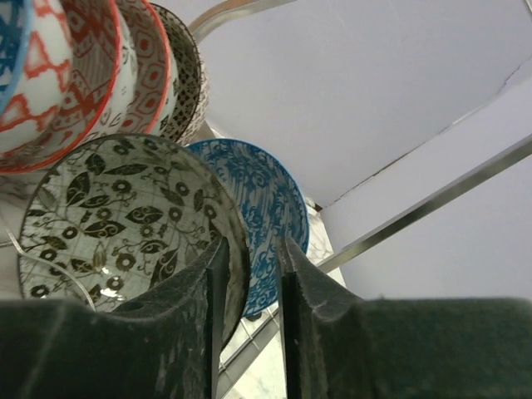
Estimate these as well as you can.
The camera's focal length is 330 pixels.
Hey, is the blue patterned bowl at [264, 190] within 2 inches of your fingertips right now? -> No.
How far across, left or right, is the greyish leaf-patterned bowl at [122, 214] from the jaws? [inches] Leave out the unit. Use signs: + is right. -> -3.0
